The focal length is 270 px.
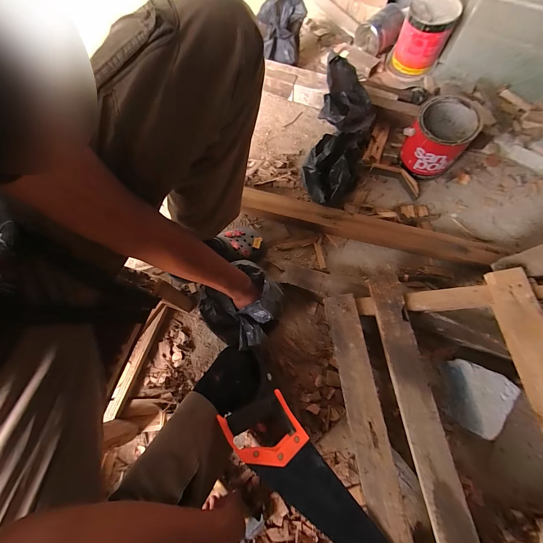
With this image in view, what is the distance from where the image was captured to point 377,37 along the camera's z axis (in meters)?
0.922

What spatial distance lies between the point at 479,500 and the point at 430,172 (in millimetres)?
770

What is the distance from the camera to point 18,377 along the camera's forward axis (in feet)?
1.079

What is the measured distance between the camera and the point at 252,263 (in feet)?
1.917

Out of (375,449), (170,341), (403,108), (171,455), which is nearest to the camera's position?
(171,455)

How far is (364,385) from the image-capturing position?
1.663ft

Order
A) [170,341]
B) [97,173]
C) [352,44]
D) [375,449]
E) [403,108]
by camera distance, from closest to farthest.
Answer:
[97,173], [375,449], [170,341], [403,108], [352,44]

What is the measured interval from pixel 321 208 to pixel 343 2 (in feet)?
2.872

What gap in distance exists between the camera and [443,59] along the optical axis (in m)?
0.917

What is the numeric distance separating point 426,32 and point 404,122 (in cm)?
29.6

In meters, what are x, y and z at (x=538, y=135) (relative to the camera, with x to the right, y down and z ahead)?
(0.828, -0.422, 0.830)

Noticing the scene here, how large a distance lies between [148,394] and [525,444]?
83.9 cm

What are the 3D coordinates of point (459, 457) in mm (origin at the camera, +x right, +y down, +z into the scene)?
(403, 398, 573)

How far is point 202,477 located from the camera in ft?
1.460

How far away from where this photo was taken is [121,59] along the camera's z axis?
0.266 metres

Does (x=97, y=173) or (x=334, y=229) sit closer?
(x=97, y=173)

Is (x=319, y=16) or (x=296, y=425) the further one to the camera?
(x=319, y=16)

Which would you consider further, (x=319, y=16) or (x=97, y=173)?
(x=319, y=16)

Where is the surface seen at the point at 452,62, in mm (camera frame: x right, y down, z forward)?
(619, -714, 913)

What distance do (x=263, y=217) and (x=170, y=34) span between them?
1.699 feet

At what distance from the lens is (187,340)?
0.660 metres

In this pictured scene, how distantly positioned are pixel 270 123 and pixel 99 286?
77.3cm

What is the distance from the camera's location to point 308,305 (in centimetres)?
68.1
